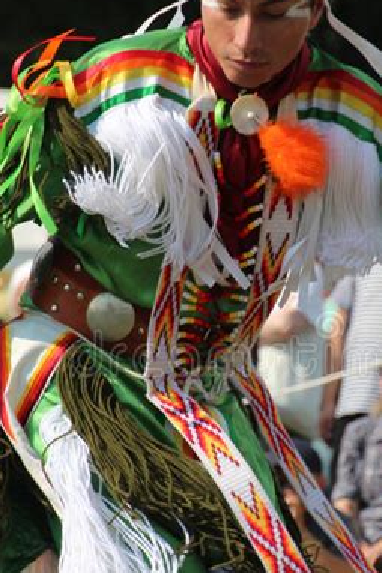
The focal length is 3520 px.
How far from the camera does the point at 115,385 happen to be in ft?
23.3

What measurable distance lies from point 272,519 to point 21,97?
3.22 ft

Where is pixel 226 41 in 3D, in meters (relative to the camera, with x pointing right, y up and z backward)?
(0.07, 0.49, -6.99)

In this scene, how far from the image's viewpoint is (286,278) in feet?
24.2

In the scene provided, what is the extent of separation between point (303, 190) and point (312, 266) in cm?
30

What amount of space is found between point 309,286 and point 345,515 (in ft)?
20.2

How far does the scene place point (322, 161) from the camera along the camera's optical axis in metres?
7.17

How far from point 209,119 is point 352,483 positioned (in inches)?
280

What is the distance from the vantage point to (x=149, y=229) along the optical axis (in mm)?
6962

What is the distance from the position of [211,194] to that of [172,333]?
0.99 ft

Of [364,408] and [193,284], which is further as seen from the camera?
[364,408]

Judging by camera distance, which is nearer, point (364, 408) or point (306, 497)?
point (306, 497)

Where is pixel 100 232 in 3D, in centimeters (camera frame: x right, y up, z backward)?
(-18, 11, -708)

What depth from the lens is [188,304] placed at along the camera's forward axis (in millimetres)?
7240

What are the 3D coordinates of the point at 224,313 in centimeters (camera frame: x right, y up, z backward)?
(7, -6, -738)

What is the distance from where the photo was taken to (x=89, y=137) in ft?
22.8

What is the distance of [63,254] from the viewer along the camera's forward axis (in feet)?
23.9

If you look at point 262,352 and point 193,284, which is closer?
point 193,284

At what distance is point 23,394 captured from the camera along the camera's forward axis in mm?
7079

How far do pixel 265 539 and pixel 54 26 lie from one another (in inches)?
1045

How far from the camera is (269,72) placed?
23.1ft
